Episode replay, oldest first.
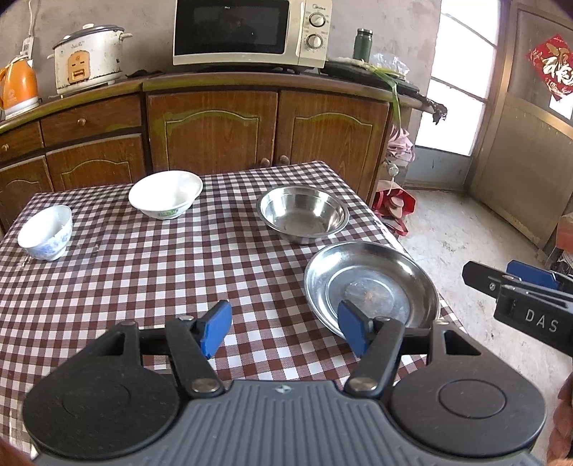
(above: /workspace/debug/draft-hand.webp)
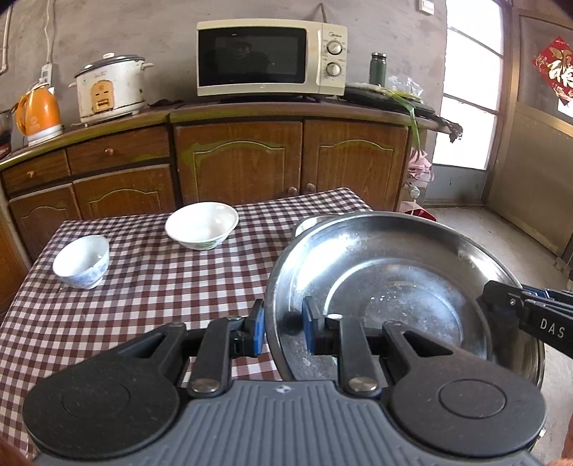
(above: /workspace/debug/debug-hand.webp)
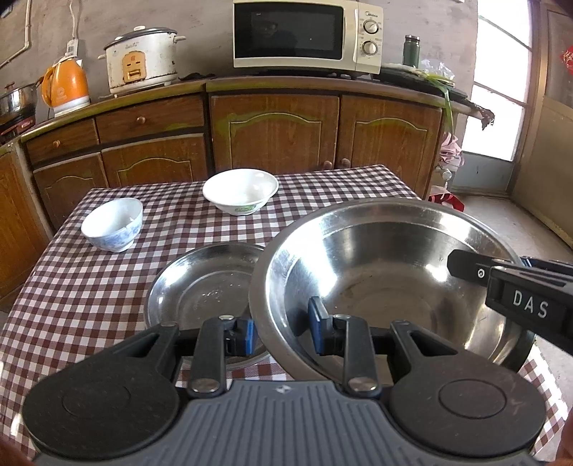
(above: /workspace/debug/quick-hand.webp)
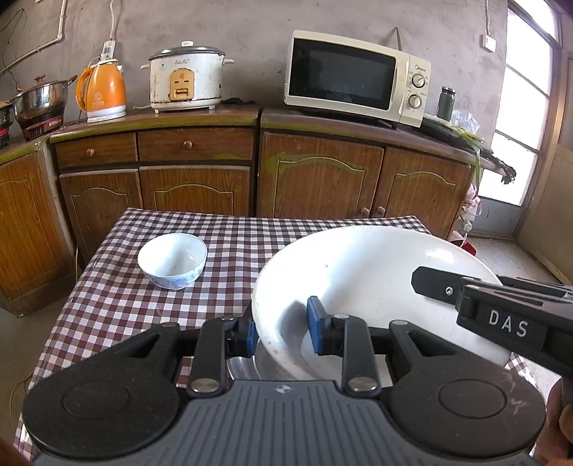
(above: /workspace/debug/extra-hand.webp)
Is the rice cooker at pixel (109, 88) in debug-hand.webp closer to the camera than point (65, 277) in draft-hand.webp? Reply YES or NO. NO
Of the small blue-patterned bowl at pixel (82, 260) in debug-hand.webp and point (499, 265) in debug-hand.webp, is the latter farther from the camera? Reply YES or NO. NO
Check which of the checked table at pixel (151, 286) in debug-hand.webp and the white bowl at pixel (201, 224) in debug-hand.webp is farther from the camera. the white bowl
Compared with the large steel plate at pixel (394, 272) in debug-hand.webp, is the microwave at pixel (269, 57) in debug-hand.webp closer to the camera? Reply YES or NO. NO
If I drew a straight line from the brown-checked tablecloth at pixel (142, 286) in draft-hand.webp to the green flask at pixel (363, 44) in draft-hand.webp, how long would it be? around 41.7 in
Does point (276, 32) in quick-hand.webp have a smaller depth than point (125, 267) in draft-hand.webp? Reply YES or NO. NO
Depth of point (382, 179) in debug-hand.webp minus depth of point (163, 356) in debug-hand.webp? around 31.2 in
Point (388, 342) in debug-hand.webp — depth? around 3.3 in
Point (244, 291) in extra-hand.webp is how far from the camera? around 18.8 in
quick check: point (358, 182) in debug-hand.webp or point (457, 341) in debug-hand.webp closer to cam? point (457, 341) in debug-hand.webp
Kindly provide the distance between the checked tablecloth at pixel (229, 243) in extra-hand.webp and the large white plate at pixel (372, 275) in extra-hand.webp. around 17.6 in
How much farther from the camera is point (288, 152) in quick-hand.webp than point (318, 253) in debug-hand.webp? 22.6 in
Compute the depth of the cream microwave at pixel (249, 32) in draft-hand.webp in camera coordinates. around 23.0 in
